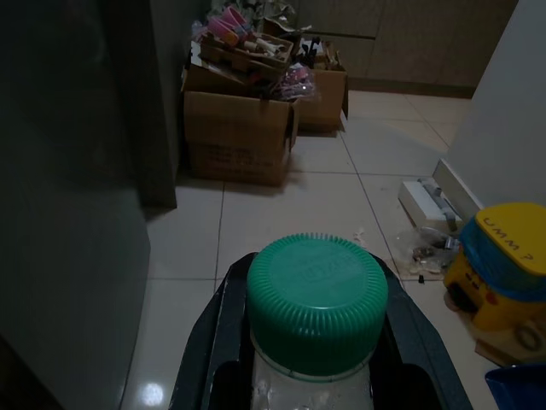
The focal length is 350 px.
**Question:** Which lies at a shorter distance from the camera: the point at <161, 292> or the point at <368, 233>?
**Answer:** the point at <161, 292>

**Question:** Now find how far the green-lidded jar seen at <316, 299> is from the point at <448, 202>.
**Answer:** 1378 millimeters

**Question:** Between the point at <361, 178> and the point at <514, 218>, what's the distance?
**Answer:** 594 millimeters

